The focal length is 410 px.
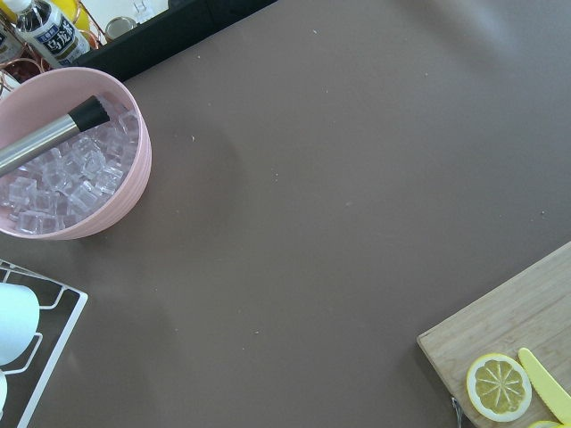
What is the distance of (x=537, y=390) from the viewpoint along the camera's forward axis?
379mm

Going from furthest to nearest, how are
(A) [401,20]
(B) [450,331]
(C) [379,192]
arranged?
(A) [401,20]
(C) [379,192]
(B) [450,331]

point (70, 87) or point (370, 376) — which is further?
point (70, 87)

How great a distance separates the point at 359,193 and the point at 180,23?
13.20 inches

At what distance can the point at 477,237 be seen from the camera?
450 millimetres

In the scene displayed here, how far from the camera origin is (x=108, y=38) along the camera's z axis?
66.9 cm

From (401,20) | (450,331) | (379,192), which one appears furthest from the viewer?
(401,20)

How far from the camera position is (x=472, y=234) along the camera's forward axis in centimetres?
45.1

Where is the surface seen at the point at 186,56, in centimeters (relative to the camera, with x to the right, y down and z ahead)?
(-13.9, -22.2, 57.6)

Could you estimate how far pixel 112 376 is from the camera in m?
0.45

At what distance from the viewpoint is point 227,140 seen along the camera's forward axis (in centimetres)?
52.6

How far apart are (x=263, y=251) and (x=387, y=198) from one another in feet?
0.51

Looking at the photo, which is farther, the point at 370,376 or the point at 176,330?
the point at 176,330

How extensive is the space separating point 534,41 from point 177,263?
517 mm

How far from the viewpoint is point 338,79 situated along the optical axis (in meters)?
0.53

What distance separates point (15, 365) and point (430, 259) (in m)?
0.47

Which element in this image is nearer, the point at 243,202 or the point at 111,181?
the point at 111,181

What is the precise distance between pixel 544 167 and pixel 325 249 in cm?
26.3

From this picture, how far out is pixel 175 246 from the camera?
49.0 centimetres

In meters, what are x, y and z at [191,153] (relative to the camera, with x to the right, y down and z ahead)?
(-0.120, -0.080, 0.526)

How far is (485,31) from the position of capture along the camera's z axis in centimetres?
52.9

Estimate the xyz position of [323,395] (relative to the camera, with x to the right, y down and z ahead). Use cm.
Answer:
(3.8, 18.1, 41.9)

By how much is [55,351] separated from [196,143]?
0.29m
